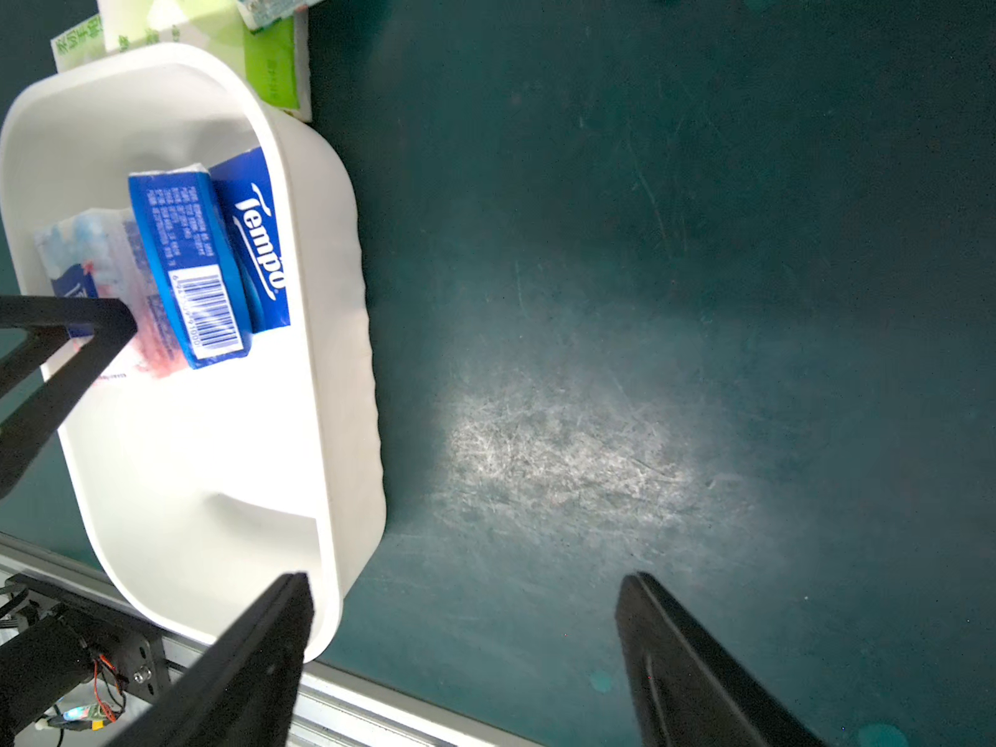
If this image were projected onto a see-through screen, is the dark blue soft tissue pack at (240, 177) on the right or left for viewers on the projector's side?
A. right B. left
B.
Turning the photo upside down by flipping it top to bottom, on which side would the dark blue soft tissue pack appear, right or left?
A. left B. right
A.
